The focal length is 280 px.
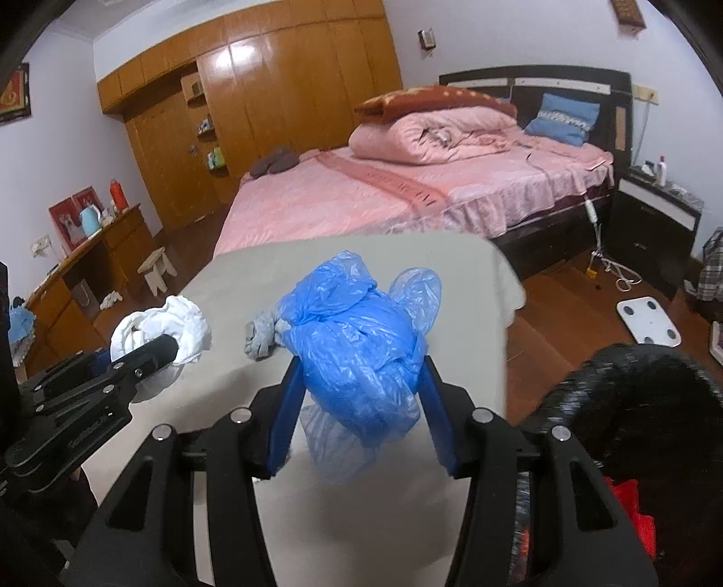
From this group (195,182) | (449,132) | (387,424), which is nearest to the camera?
(387,424)

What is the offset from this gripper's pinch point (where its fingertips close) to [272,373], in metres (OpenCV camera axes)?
(-0.098, 0.046, 0.149)

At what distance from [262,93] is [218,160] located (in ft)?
3.05

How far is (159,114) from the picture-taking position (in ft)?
7.33

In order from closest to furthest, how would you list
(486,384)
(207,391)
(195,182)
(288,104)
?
(486,384)
(207,391)
(288,104)
(195,182)

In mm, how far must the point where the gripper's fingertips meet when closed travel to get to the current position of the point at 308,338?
34

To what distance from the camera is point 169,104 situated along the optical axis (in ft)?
7.27

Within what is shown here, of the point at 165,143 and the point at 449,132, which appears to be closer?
the point at 449,132

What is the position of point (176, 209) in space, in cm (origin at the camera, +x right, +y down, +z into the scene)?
(-254.6, -118.6, 302.6)

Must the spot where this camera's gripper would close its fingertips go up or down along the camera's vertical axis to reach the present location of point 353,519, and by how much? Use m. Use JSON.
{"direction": "down", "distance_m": 0.123}

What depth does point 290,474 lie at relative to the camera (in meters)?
0.19

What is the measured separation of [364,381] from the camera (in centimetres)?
10.5

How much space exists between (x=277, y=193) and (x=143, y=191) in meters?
3.13

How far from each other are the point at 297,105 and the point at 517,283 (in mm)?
3133

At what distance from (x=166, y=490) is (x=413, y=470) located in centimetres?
17.8

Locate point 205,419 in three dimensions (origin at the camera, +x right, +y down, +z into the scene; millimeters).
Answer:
(-168, 131, 240)

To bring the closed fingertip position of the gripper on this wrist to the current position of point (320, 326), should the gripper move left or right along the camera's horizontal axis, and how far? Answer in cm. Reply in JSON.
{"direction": "left", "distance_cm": 1.9}

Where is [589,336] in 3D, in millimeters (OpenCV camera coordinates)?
(803, 141, 730)

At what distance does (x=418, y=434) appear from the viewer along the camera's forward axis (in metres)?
0.20

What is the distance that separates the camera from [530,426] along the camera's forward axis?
5.85 inches

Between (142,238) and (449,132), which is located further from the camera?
(142,238)

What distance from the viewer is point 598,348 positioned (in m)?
0.68

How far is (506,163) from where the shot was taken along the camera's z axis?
926 millimetres

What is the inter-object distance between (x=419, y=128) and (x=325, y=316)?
1085 mm

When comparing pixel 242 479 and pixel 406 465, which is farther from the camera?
pixel 406 465

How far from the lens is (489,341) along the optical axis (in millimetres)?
258

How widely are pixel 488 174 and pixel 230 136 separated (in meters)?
2.83
